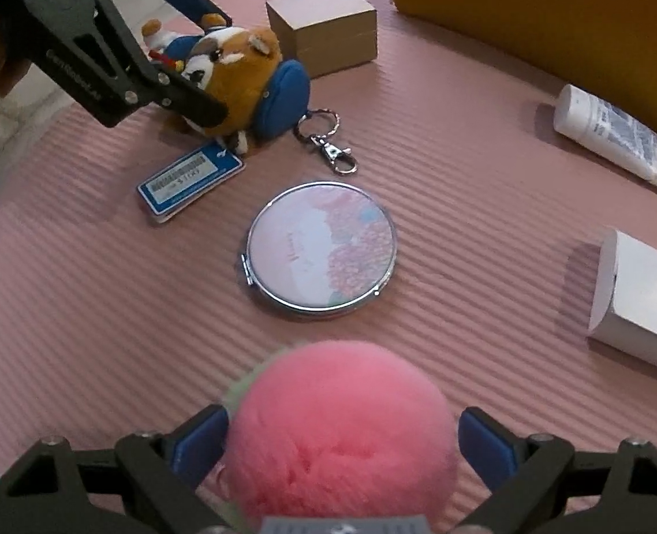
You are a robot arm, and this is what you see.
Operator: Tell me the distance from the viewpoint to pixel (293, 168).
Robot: Somewhere near 241 millimeters.
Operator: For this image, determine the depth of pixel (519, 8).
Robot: Around 252 millimeters.
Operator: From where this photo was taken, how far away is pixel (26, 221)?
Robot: It's roughly 245 millimeters from the lens.
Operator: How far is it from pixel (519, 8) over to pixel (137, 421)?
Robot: Around 356 millimeters, point to point.
